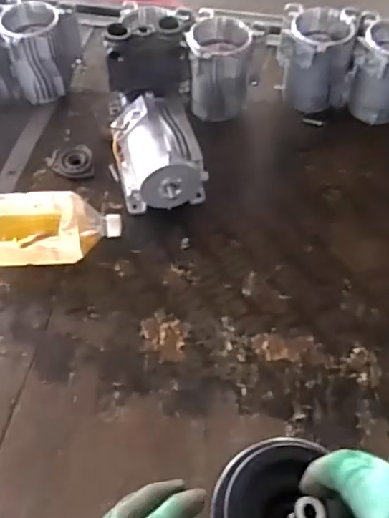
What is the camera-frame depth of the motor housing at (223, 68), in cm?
89.4
